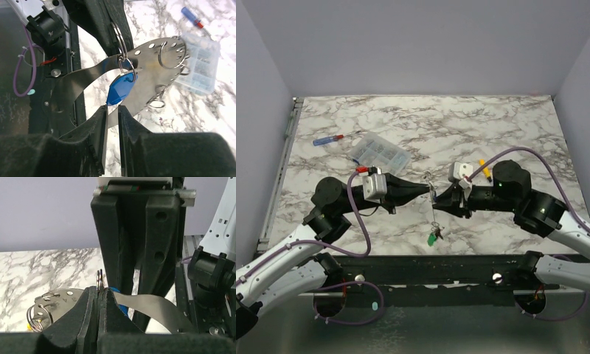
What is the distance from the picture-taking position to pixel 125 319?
0.09m

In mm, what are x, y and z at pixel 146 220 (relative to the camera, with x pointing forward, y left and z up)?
(170, -21, 33)

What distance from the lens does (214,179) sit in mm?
698

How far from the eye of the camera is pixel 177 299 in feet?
1.94

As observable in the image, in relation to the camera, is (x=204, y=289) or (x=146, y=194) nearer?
(x=146, y=194)

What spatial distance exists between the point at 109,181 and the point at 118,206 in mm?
23

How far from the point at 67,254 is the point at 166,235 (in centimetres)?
69.2

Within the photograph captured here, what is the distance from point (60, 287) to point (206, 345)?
26.83 inches

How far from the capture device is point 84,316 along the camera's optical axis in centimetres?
9.4

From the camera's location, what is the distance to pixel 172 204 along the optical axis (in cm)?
15.9

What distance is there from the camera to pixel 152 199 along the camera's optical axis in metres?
0.17

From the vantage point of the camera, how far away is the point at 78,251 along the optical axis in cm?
84.1

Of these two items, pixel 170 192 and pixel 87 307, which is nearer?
pixel 87 307

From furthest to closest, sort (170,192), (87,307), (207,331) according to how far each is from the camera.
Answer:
1. (207,331)
2. (170,192)
3. (87,307)

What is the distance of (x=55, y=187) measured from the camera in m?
0.76

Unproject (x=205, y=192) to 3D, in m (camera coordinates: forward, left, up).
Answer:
(0.723, -0.271, 0.227)

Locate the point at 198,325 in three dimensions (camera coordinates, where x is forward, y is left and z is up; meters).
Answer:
(0.515, -0.175, -0.131)

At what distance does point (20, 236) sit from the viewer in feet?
2.93

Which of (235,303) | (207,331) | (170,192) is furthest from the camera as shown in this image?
(235,303)

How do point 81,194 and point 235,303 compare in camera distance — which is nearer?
point 235,303

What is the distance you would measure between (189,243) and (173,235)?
2.106 ft

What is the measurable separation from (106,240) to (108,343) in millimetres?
158

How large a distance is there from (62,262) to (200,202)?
490mm
